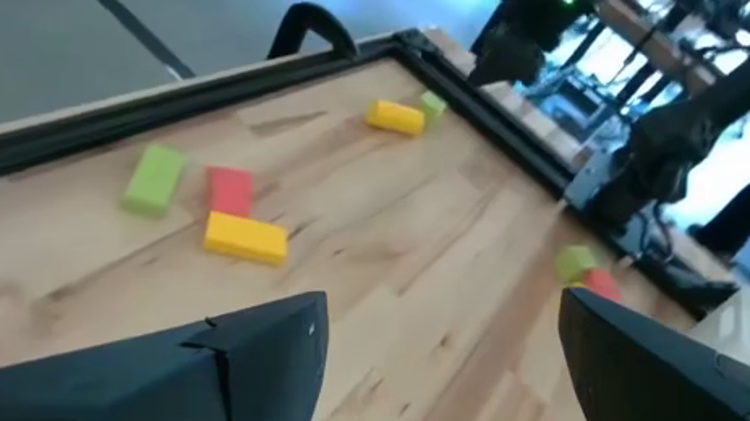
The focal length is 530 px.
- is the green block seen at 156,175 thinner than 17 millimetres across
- No
